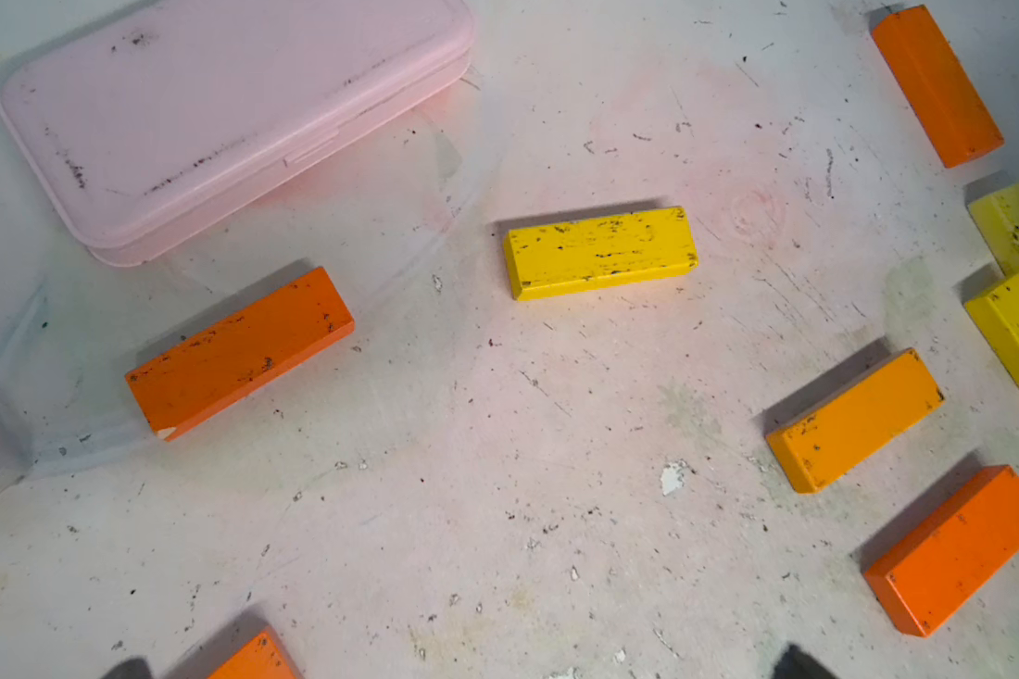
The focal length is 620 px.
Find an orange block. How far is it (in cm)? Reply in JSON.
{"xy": [299, 321], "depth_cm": 26.2}
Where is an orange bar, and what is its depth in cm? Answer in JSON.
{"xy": [954, 117], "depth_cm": 34.0}
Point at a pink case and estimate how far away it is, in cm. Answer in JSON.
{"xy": [182, 108], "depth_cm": 26.1}
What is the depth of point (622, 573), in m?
0.268
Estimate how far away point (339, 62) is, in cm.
27.7
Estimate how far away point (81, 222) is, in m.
0.245
